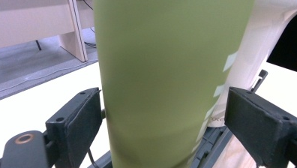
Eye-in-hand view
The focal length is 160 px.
- The point at column 209, row 102 vs the point at column 13, row 7: is the first one nearer the camera? Write 1 for yes and 0 for no.
- 1
- Not the pixel distance, the real one: how far is the green bottle at column 161, row 69 from the point at column 199, row 129?
- 3.8 centimetres
- Distance of the point at column 14, row 31 from the lens?
- 128.3 centimetres
- Looking from the camera, how much further away is the point at column 227, row 119 than the point at column 199, row 129?
- 2.2 centimetres
- Please tell me the depth of the green bottle at column 161, row 69 as seen from the camera.
- 5.0 centimetres
